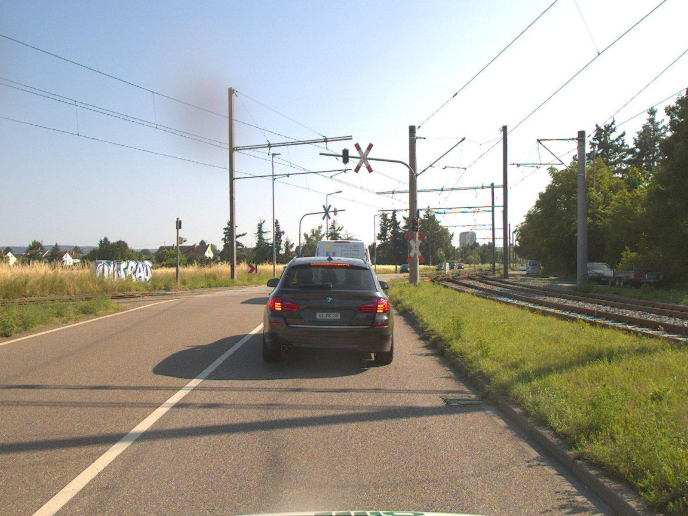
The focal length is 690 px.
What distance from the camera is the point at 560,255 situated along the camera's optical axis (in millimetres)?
63545

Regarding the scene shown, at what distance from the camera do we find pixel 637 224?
3802cm

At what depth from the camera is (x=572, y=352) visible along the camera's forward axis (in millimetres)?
8406

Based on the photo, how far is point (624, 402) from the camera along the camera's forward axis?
541 cm

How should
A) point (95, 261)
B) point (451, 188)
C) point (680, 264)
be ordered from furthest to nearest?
point (451, 188) → point (680, 264) → point (95, 261)

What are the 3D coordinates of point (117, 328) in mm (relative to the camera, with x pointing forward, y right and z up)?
(13793, -4528, -1344)

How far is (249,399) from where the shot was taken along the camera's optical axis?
7.37 meters

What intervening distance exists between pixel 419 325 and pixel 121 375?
7522 mm

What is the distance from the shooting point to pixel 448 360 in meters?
10.3

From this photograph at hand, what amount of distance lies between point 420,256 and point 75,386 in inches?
913

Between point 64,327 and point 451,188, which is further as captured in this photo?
point 451,188

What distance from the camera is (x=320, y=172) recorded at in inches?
1471

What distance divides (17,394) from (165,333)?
19.0 ft

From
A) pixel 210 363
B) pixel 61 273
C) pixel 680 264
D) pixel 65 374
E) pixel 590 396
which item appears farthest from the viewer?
pixel 680 264

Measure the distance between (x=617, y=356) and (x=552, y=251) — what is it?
58.8 metres

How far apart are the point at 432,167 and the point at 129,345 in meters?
24.3

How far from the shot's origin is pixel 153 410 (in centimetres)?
674

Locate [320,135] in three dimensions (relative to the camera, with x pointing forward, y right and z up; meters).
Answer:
(37.60, -1.28, 6.32)

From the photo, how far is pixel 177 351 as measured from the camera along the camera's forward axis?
10.8 meters

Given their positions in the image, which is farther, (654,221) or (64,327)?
(654,221)

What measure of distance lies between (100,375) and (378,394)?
349 cm

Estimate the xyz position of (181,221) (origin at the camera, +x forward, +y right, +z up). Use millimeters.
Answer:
(33728, -7909, 1705)

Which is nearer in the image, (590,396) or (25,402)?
(590,396)
